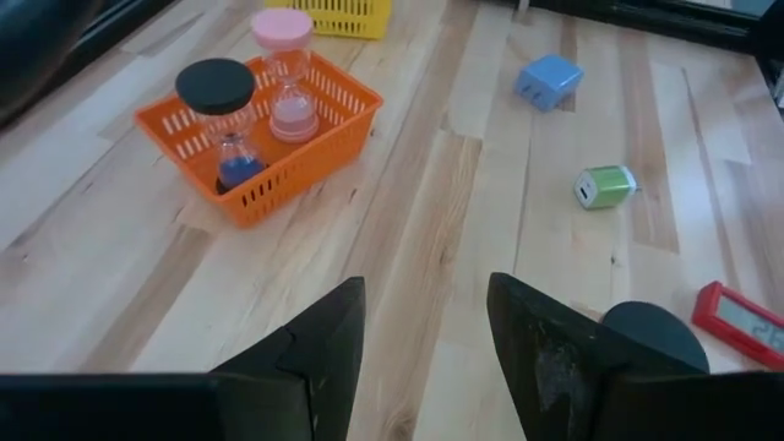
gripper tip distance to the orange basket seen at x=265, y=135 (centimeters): 29.3
